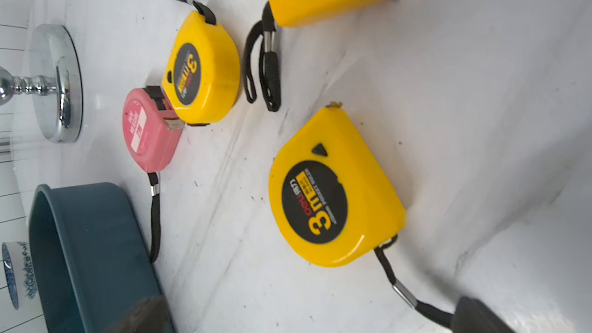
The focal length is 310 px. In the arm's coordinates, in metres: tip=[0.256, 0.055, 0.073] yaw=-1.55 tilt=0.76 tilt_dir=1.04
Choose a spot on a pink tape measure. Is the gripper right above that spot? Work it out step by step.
Pink tape measure: at (151, 123)
Going straight down, the gripper lands at: (392, 249)
Error right in the image ≈ -0.187 m
Error up in the image ≈ 0.045 m
Image right, in the arm's axes = (cos(yaw), sin(yaw)) = (cos(-1.55), sin(-1.55)) = (0.021, -1.000)
Image up, in the arm's axes = (-sin(yaw), cos(yaw)) = (1.000, 0.021)
Move = error right * image right + error up * image up = -0.187 * (0.021, -1.000) + 0.045 * (1.000, 0.021) = (0.041, 0.188) m
New position = tip + move = (0.256, 0.055) + (0.041, 0.188) = (0.297, 0.243) m
Length of the move = sqrt(0.041^2 + 0.188^2) = 0.192 m
Lined up (within 0.02 m)? 0.192 >= 0.02, so no
